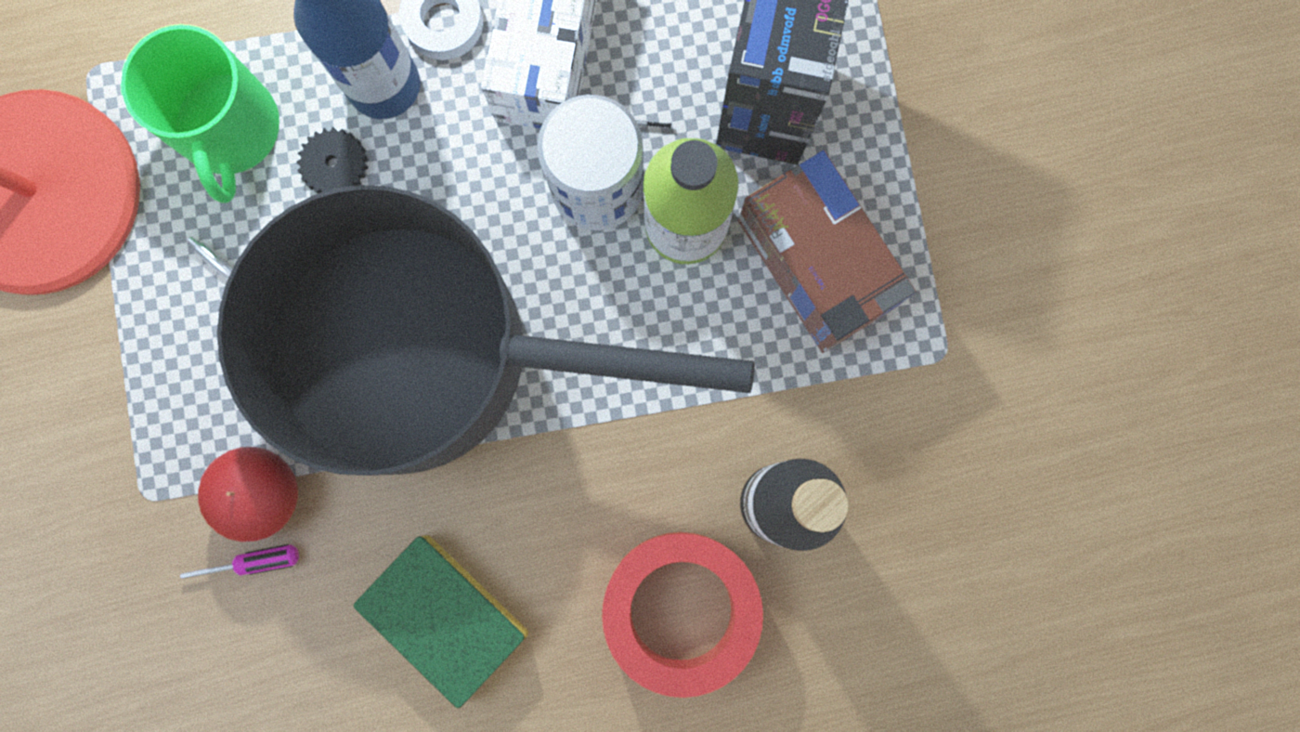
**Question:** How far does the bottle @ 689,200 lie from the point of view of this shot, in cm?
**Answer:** 78.6

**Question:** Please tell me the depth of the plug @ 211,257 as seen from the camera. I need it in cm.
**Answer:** 91.8

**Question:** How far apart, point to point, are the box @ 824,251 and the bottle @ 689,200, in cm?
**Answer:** 12.2

